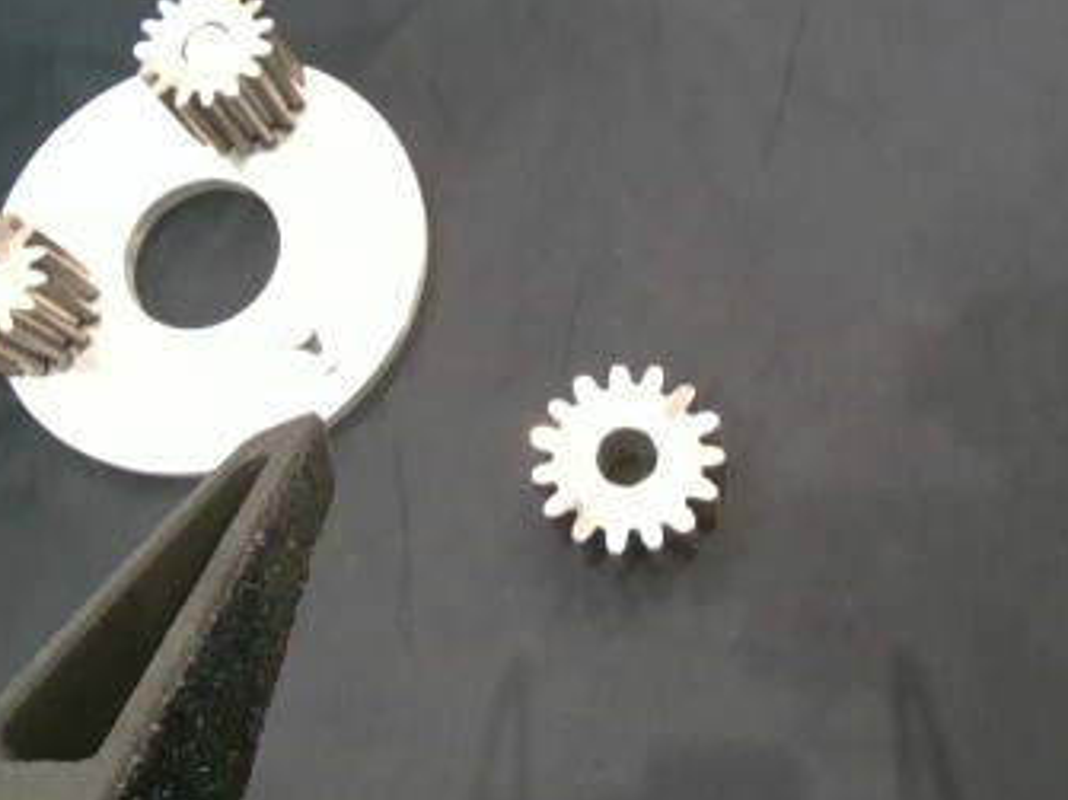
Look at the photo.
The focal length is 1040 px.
Which side of the image, right or left, is farther from the white disc?
a: left
b: right
Answer:
b
Suppose a light puff of air blows the smaller gear near (632, 470) slightly toward the camera's left. Do the smaller gear near (632, 470) and the silver gear near (221, 71) end up closer together or further apart?
a: closer together
b: further apart
Answer:
a
Counting items across the picture from one side, which side, right or left, should you count from for the smaller gear near (632, 470) to be counted after the silver gear near (221, 71)?
a: left
b: right
Answer:
a
